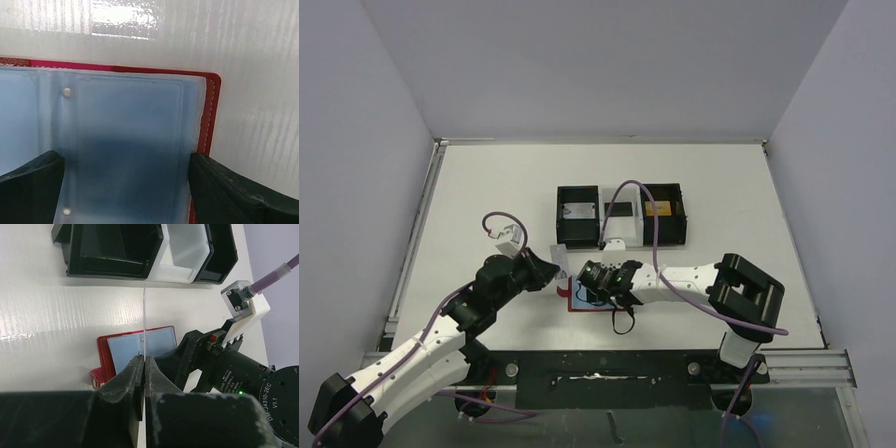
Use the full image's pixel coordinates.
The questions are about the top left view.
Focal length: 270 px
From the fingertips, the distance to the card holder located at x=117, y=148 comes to 7 millimeters.
